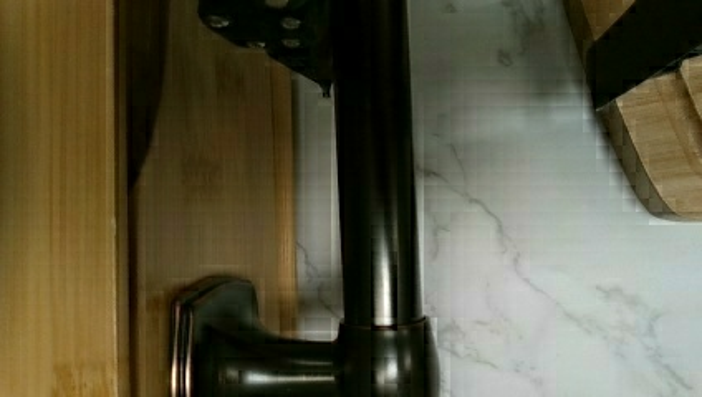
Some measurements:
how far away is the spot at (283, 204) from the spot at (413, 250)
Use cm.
8.9 centimetres
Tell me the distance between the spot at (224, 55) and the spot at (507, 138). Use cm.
12.2 centimetres
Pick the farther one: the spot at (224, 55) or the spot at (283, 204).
the spot at (283, 204)
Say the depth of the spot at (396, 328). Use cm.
13.2 centimetres
